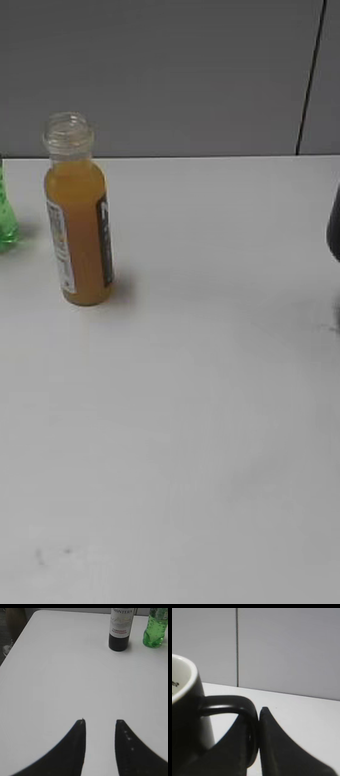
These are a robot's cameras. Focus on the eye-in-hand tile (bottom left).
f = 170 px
Please say distance from gripper finger tip until the wine bottle at (120, 627). Use cm. Tell me briefly. 40.2 cm.
